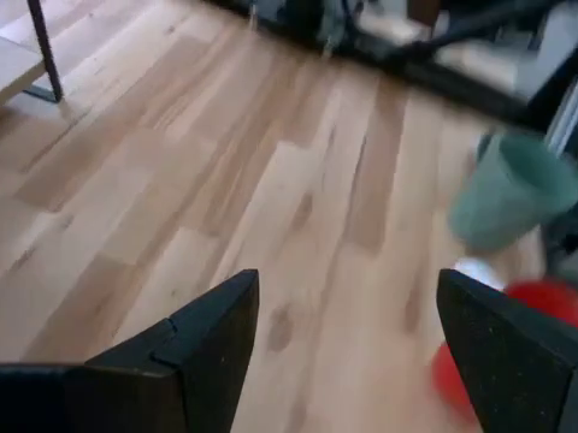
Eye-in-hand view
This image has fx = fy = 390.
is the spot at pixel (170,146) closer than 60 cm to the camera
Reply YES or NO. YES
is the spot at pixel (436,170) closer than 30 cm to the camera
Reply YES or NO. NO
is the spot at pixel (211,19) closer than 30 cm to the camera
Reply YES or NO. NO
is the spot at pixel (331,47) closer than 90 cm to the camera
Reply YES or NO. YES
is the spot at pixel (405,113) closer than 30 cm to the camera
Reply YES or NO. NO
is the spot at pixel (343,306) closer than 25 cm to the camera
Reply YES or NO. NO
